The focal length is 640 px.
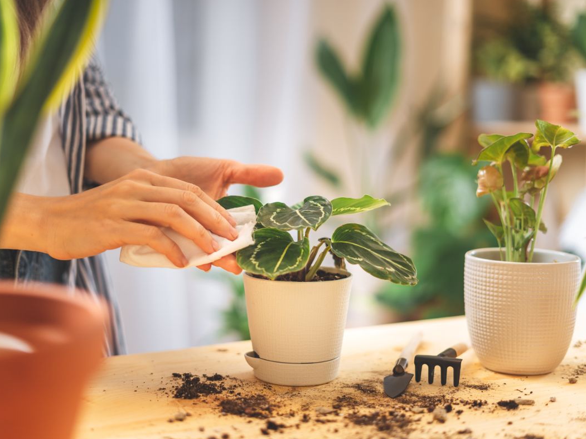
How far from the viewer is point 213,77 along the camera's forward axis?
2563mm

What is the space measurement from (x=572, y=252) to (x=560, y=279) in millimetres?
1362

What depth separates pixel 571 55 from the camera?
8.87 ft

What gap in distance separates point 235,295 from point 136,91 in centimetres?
85

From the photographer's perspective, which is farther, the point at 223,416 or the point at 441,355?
the point at 441,355

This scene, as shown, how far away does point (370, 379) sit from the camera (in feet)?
2.67

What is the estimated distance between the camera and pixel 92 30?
0.37 meters

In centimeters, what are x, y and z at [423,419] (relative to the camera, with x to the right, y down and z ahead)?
(14, 21, 68)

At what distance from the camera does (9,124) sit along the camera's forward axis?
36cm

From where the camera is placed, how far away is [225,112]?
2.61 meters

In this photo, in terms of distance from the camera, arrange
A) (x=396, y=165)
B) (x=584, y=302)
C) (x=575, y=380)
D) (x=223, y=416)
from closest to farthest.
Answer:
(x=223, y=416) < (x=575, y=380) < (x=584, y=302) < (x=396, y=165)

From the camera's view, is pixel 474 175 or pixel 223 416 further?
pixel 474 175

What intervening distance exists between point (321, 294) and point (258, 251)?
0.09 metres

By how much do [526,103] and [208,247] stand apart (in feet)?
7.66

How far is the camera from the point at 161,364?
87 cm

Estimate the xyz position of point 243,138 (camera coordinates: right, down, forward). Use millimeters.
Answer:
(-206, -335, 2660)

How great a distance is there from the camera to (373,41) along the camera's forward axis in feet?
8.56

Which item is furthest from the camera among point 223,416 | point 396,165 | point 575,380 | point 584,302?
point 396,165

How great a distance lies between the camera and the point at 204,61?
2551mm

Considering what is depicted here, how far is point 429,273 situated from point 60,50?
229cm

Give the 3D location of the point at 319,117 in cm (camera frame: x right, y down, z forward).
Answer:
(12, -46, 290)

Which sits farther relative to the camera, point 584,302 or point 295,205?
point 584,302

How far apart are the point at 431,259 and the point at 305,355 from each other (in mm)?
1804
